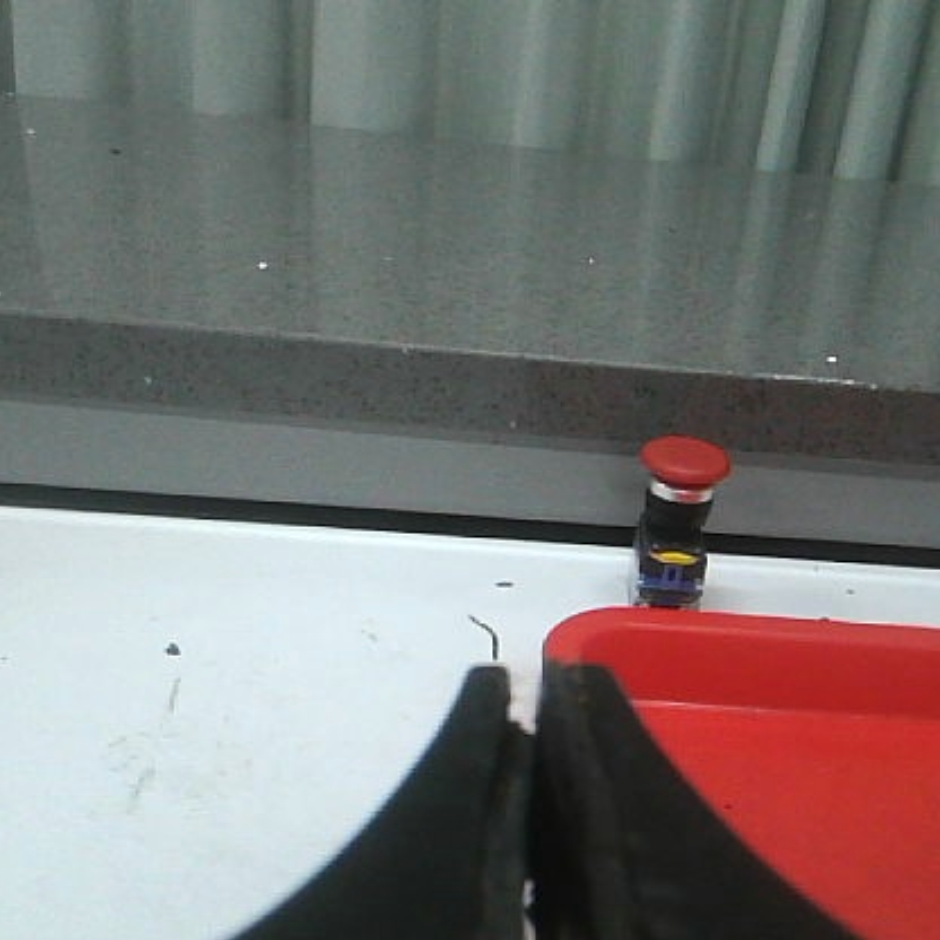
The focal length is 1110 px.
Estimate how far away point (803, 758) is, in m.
0.419
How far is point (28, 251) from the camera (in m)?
0.591
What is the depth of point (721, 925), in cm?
7.2
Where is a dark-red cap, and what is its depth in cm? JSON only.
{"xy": [681, 462], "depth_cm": 47.4}
